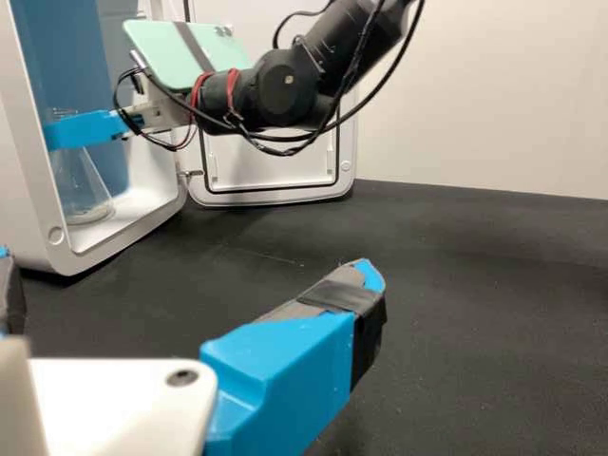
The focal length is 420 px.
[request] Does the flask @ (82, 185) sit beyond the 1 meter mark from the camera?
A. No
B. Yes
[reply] A
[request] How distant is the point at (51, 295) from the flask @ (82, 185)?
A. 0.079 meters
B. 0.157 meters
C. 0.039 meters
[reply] B
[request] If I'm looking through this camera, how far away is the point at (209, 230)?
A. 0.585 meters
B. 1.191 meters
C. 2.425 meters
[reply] A
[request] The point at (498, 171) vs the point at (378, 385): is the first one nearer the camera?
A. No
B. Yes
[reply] A
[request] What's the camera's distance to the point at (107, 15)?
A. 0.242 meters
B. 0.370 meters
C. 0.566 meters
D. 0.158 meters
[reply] C
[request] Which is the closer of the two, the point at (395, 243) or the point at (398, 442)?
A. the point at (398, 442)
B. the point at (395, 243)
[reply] A
